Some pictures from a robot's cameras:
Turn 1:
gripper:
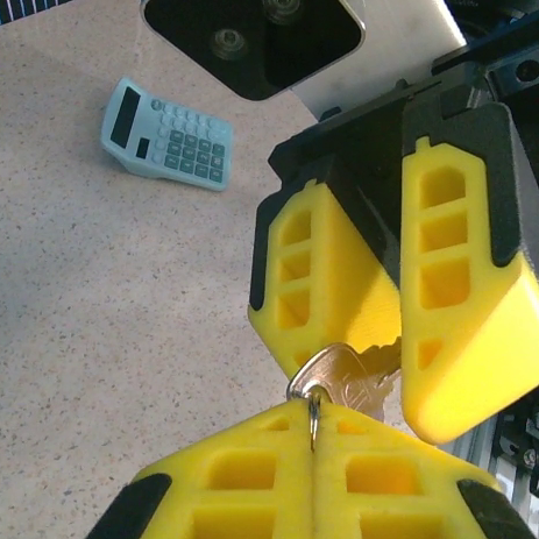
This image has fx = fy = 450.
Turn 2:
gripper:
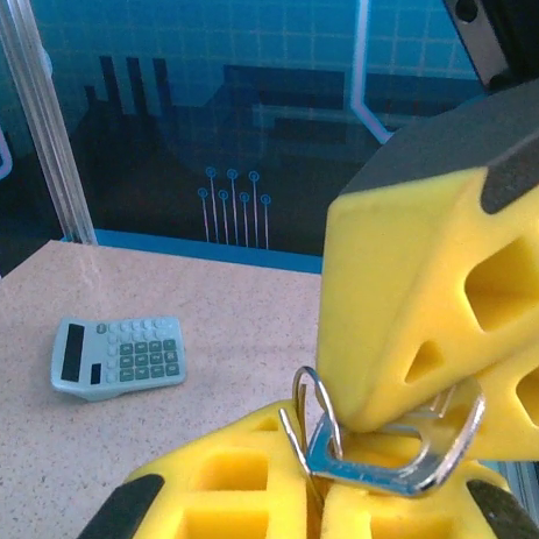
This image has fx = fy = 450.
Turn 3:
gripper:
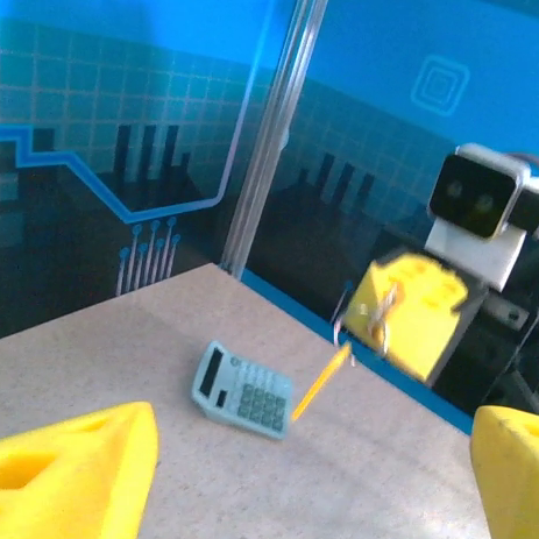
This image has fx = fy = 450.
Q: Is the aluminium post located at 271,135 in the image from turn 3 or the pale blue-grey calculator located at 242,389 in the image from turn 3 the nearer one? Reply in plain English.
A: The nearer one is the pale blue-grey calculator.
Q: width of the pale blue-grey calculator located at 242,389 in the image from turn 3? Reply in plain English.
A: The pale blue-grey calculator located at 242,389 in the image from turn 3: about 5.8 inches.
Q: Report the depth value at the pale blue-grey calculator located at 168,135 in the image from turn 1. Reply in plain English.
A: It's about 20.7 inches away.
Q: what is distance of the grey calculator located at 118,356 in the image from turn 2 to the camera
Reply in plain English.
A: 21.3 inches, roughly.
